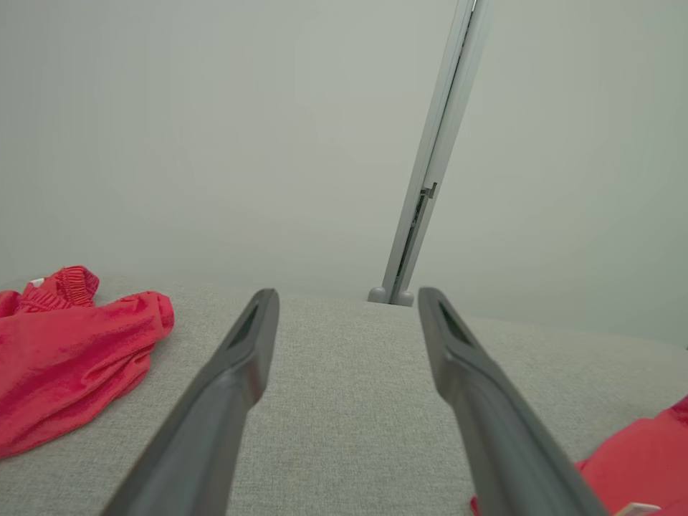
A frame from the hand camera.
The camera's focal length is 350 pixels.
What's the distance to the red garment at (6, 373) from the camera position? I'd estimate 22cm.
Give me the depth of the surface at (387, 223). Approximately 78cm.
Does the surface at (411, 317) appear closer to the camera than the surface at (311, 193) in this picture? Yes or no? Yes.
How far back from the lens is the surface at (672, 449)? Estimated at 28cm.
